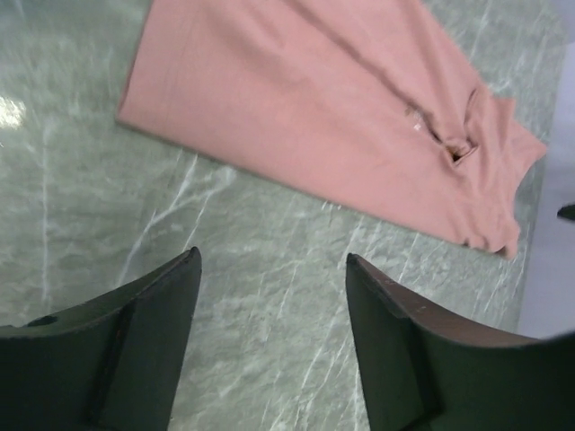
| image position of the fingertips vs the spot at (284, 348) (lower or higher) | higher |
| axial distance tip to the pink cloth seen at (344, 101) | 7.7 in |
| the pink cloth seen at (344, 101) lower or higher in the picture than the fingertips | higher |
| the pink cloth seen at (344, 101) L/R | right |
